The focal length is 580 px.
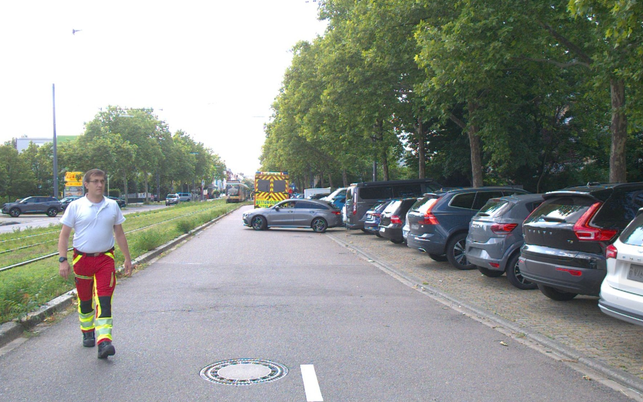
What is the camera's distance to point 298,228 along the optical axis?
28915mm

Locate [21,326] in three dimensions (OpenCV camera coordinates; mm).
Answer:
(-3289, 1307, 6415)

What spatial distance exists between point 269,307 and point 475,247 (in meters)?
4.20

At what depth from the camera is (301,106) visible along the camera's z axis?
29.4 metres

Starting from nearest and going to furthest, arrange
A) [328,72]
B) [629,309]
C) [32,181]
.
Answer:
[629,309], [328,72], [32,181]

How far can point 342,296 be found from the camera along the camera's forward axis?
925 centimetres

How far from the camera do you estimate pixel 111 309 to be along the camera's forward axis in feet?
18.4

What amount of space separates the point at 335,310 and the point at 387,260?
6.54m

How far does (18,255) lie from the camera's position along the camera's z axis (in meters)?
14.8

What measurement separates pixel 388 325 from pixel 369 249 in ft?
33.0

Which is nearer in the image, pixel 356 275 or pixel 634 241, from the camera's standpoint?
pixel 634 241

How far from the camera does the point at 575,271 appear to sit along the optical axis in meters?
7.11

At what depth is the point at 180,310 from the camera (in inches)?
313

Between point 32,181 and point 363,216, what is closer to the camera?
point 363,216

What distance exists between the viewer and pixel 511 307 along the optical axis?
26.9 feet

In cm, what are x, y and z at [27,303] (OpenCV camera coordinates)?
(-359, 120, 715)

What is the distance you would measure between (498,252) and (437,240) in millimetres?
2656

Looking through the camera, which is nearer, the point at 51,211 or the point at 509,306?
the point at 509,306

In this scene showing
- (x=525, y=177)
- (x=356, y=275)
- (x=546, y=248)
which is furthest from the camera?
(x=525, y=177)

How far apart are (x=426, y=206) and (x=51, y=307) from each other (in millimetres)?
7635

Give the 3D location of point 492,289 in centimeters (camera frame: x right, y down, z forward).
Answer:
(287, 142, 980)

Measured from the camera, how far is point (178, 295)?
907 centimetres

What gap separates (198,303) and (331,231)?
17.7 m
